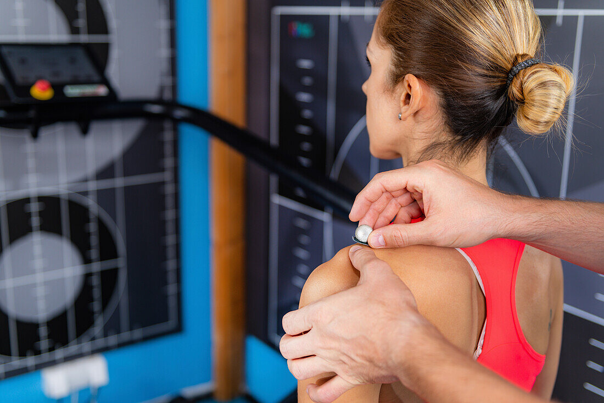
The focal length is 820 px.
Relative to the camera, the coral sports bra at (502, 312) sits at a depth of 99 centimetres.
